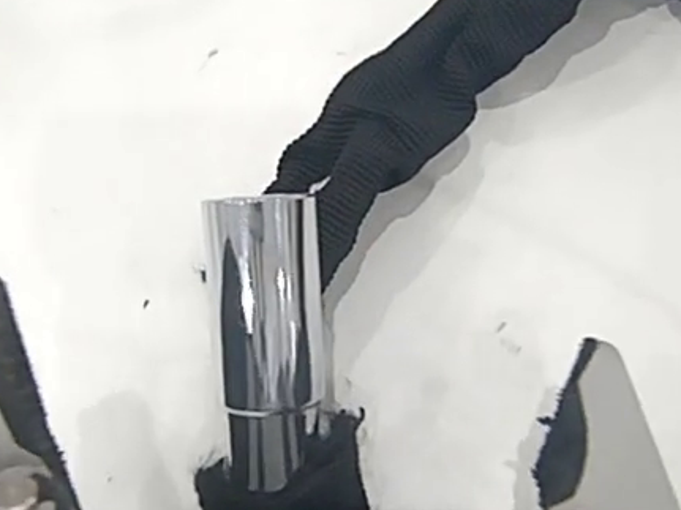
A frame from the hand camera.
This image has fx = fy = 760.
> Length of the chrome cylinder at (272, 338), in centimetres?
4.5 centimetres
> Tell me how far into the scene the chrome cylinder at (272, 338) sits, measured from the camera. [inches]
4.7 inches
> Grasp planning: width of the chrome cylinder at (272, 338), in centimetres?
1.8 centimetres
